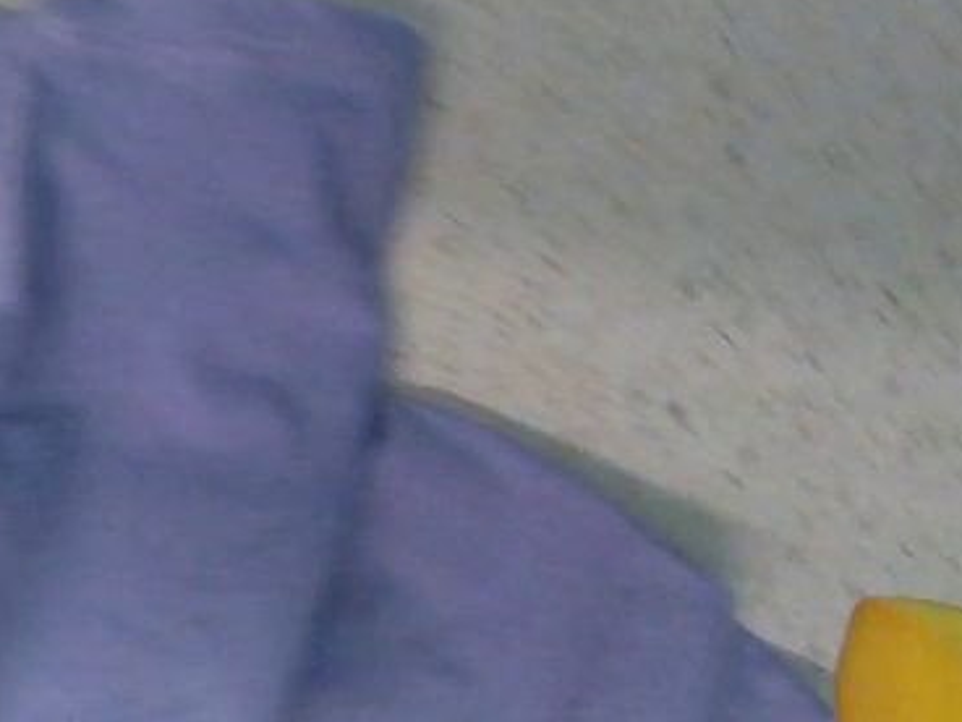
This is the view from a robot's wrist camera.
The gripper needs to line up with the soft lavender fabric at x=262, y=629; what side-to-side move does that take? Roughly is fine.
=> It's 0.02 m left.
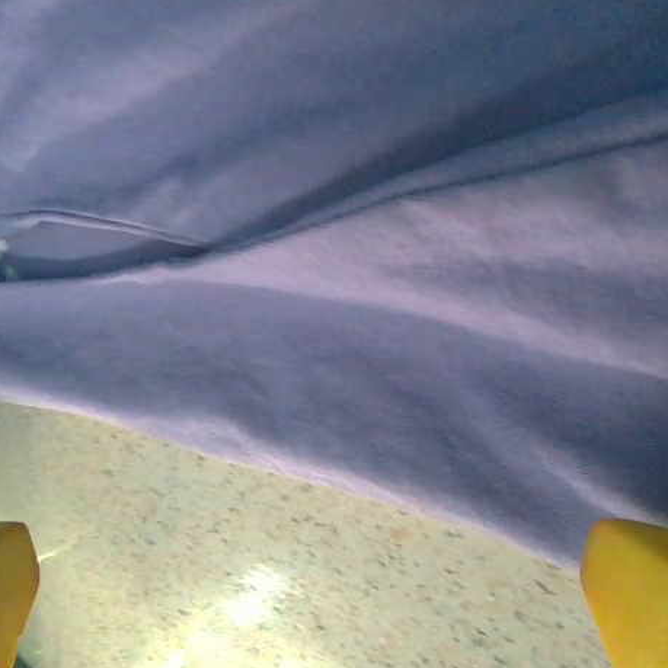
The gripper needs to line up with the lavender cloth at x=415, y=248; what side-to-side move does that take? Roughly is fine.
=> It's 0.02 m right.
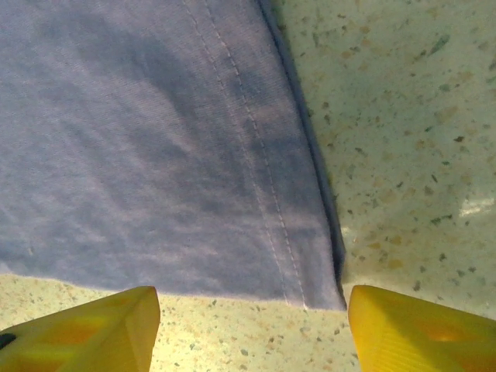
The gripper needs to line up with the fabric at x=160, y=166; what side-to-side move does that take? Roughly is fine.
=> It's 0.03 m left.
